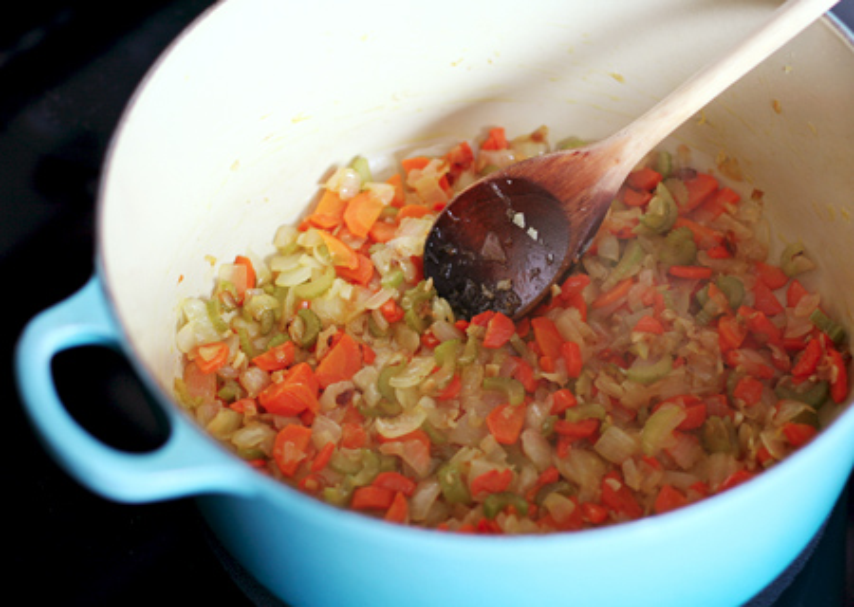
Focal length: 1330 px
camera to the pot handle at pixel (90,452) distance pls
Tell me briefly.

About 406 mm.

